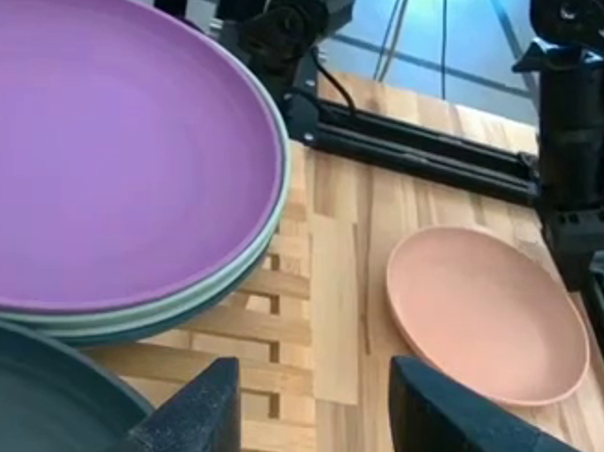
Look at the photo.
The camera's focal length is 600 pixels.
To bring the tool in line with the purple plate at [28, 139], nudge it left.
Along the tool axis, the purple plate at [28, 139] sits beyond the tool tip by 17.4 centimeters.
